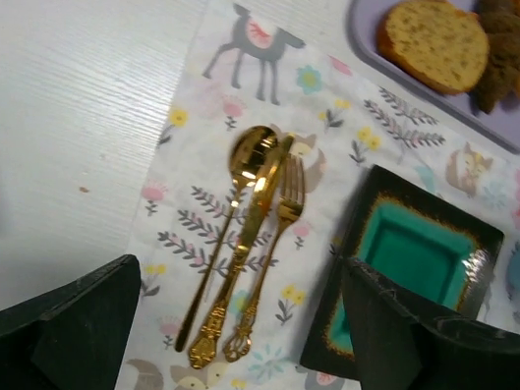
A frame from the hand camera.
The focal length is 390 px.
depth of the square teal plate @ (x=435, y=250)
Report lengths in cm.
43 centimeters

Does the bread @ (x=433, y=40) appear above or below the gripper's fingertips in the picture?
above

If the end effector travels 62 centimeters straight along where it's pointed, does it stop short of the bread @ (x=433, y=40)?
no

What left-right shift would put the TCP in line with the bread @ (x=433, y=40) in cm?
right 18 centimeters

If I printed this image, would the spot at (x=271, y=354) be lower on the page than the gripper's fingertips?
yes

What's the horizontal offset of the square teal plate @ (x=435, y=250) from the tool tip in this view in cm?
right 21 centimeters

